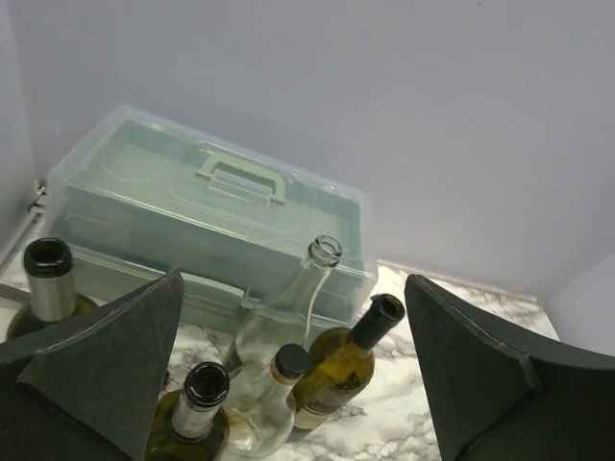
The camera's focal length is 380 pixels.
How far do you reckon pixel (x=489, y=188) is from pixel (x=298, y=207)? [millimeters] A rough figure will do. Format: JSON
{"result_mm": 415}

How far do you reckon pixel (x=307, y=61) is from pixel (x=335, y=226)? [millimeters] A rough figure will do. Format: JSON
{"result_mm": 241}

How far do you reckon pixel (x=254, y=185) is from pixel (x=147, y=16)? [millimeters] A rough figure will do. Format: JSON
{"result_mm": 262}

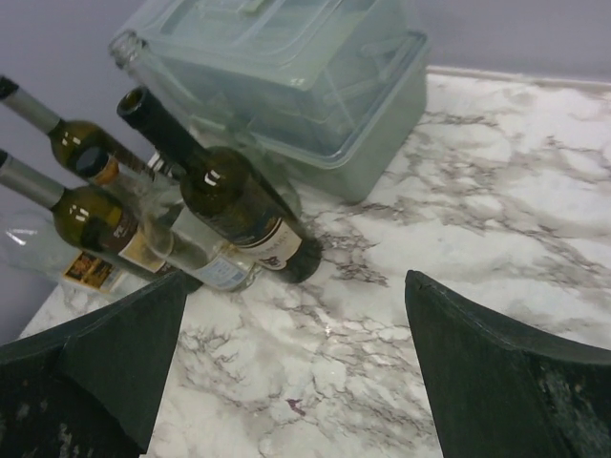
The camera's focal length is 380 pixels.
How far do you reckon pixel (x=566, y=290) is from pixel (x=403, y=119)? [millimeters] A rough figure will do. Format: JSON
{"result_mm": 268}

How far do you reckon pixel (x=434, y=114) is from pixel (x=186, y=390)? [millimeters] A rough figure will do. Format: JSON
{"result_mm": 499}

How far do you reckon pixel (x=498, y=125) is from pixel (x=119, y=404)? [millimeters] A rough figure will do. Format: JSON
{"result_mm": 513}

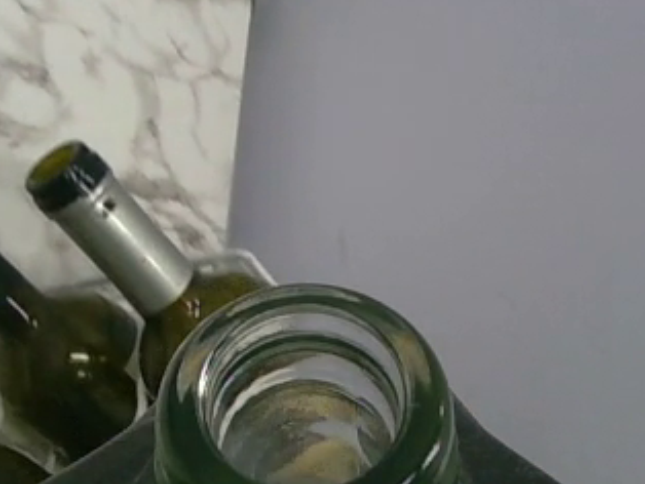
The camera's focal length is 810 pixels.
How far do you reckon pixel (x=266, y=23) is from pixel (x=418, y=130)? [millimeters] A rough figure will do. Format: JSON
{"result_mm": 203}

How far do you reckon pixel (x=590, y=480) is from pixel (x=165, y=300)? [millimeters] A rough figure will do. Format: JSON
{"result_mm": 277}

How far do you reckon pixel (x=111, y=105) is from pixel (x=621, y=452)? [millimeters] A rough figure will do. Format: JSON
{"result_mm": 377}

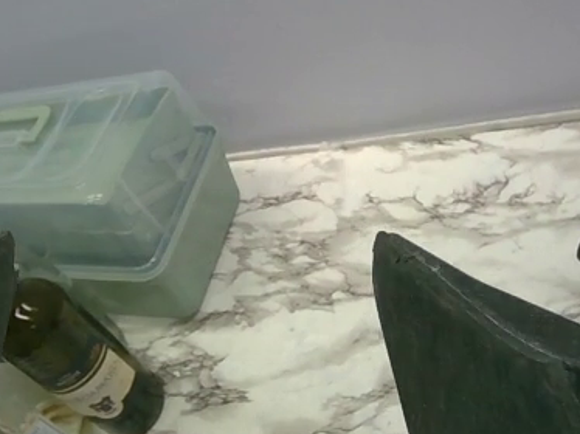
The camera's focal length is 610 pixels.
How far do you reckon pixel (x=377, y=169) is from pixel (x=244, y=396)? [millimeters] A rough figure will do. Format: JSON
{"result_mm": 301}

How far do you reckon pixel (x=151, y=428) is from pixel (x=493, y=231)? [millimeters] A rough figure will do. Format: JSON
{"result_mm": 393}

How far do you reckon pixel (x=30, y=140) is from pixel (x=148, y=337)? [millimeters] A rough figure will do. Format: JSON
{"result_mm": 256}

